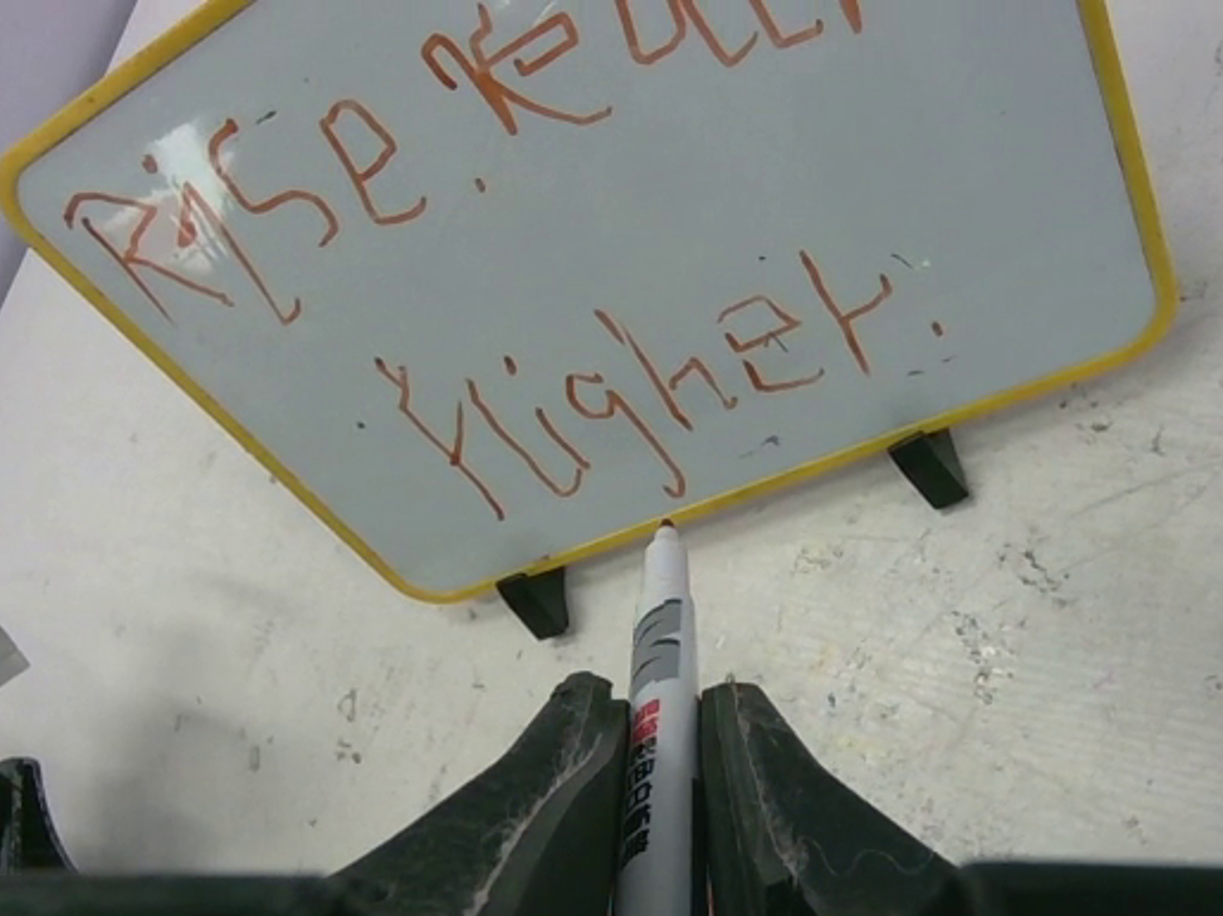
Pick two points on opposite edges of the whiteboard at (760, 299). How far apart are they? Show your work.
Actual span: about 33.1 cm
Opposite edges: (91, 299), (1171, 299)
Apparent span = 1171 - 91 = 1080 px
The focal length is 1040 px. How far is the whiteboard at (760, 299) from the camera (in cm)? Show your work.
Depth = focal length * actual span / apparent span = 1040 * 33.1 / 1080 = 31.9 cm
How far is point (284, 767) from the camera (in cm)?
46.2
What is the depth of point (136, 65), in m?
0.273
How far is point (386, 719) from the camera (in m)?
0.442
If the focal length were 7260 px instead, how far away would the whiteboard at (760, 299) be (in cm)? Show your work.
Depth = focal length * actual span / apparent span = 7260 * 33.1 / 1080 = 222.5 cm
